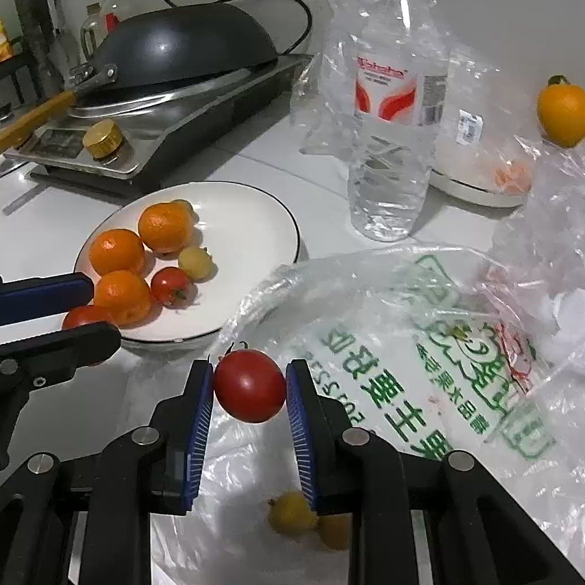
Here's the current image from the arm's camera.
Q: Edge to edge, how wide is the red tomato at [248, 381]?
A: 0.9 in
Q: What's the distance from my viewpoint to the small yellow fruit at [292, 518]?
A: 5.3 in
